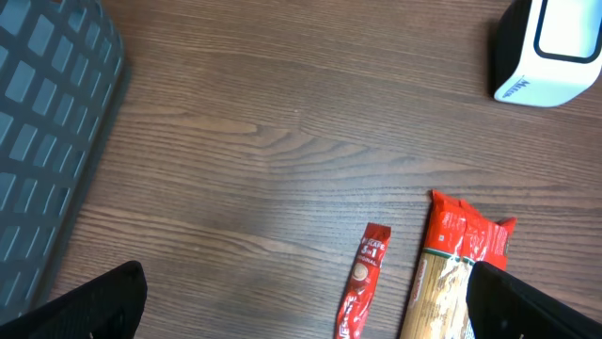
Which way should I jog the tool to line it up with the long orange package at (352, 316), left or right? The answer is right.
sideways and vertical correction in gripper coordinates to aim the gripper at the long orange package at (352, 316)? Shift 0.050 m to the right and 0.194 m down.
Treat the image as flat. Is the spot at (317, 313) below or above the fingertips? In the image, the spot at (317, 313) is below the fingertips.
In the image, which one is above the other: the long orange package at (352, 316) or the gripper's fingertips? In the image, the gripper's fingertips are above the long orange package at (352, 316).
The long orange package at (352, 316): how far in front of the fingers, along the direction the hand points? 0.139 m from the fingertips.
